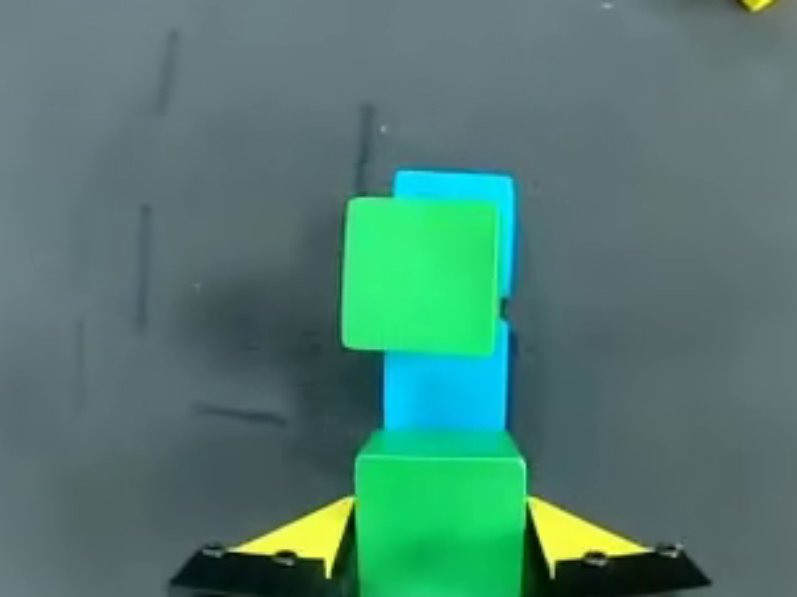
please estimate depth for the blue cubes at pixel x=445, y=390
13.4 centimetres
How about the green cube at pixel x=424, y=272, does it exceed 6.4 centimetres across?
Nope
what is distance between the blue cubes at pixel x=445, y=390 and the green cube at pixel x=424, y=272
4.1 centimetres
